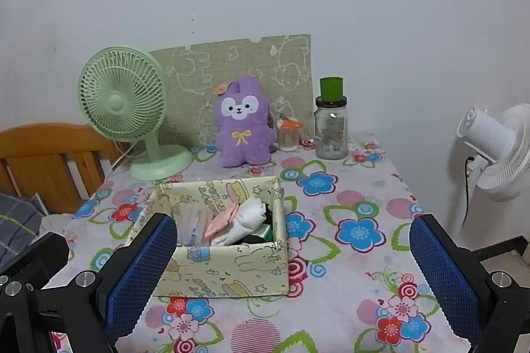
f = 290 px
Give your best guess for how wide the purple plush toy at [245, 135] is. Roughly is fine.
0.13 metres
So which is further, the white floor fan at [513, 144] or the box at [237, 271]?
the white floor fan
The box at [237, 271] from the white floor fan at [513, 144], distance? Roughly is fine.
0.73 metres
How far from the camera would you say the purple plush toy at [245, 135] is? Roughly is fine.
0.67 metres
